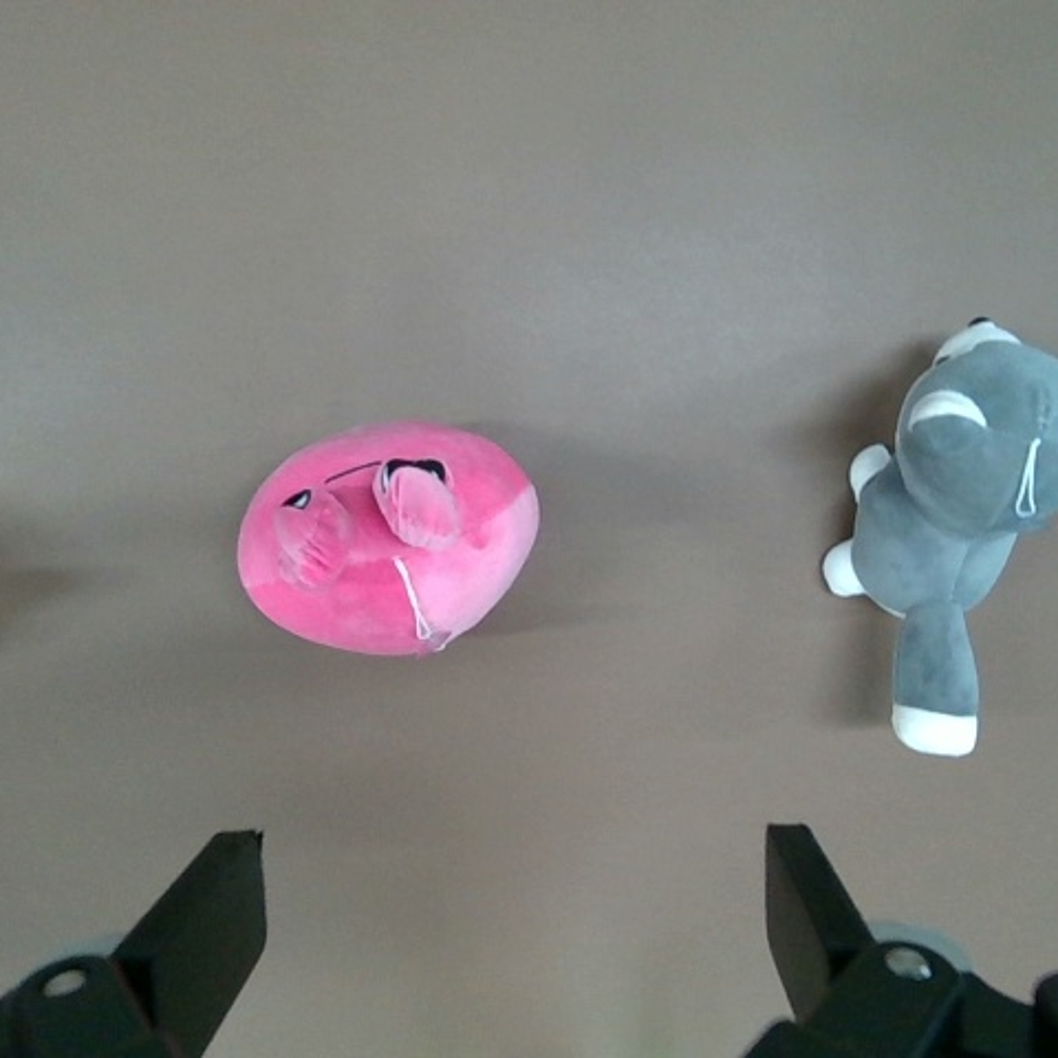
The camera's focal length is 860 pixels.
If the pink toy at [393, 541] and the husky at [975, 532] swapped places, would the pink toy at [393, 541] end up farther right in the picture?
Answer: Yes
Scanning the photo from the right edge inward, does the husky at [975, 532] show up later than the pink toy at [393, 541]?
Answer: No
